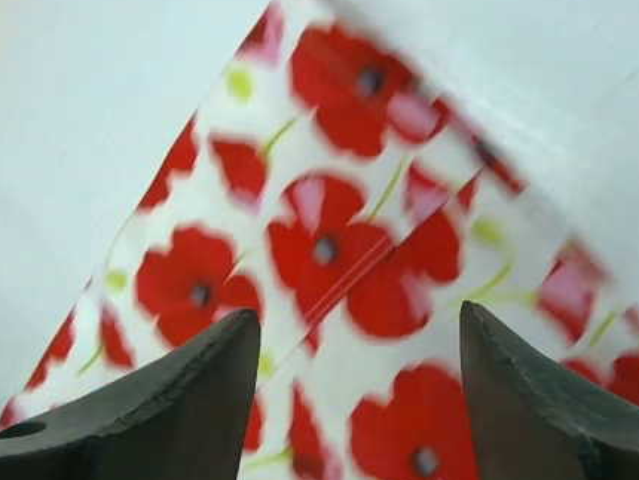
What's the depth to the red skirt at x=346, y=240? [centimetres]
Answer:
23.8 centimetres
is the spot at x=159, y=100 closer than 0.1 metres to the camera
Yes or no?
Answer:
no
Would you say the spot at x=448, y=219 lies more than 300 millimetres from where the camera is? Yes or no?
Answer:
no
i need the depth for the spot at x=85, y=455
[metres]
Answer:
0.064 metres
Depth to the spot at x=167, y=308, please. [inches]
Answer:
11.4 inches
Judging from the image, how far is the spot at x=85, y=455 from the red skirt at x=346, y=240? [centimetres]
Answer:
17.9 centimetres
